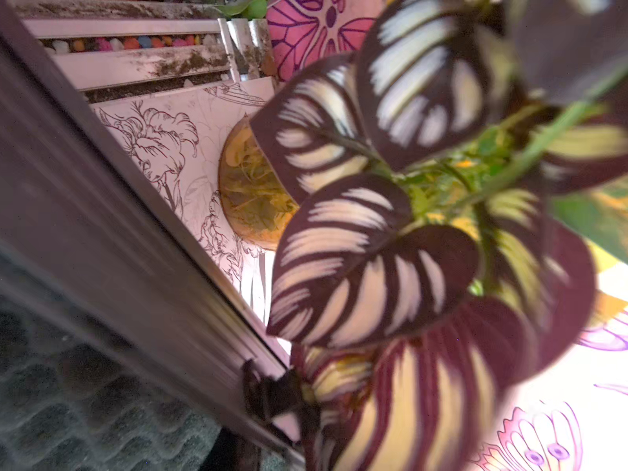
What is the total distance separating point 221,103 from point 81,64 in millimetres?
108

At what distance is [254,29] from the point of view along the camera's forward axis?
0.261 meters

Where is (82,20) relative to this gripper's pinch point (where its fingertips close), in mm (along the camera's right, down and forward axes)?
(-138, -177, 56)

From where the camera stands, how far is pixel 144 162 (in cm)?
19.3

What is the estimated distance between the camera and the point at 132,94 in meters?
0.181

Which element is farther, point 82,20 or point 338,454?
point 82,20

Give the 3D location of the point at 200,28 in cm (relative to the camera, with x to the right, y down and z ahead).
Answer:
(-9.9, -16.9, 21.8)

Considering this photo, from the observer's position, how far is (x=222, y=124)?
0.245 meters

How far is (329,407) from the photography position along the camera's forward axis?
7.2 centimetres

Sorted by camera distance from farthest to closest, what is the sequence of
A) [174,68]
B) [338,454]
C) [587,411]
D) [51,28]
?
[587,411], [174,68], [51,28], [338,454]

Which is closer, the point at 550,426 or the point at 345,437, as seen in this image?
the point at 345,437

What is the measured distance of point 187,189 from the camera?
22.5 centimetres

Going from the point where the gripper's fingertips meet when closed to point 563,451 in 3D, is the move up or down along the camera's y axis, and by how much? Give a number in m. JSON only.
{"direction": "down", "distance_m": 0.177}

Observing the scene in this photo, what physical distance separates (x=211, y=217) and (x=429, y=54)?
21.9 centimetres

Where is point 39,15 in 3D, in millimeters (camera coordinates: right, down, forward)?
(-159, -119, 135)

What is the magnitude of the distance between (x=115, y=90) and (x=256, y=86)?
13.7 cm

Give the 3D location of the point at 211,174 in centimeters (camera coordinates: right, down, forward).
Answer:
(-9.9, -5.4, 24.2)

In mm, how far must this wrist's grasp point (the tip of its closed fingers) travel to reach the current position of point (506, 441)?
422

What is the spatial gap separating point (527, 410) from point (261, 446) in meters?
0.382

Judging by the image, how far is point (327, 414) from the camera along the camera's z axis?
0.236 ft

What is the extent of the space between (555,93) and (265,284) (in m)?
0.294

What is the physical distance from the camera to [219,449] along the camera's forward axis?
7.5cm

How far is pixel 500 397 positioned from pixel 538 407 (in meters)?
0.357

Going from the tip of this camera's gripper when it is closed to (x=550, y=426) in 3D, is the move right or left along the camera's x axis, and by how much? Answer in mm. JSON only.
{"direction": "right", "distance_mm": 269}

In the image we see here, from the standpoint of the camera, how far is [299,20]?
27.2 cm

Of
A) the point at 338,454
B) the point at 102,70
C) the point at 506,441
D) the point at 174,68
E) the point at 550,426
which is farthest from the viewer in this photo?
the point at 506,441

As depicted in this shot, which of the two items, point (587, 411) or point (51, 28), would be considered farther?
point (587, 411)
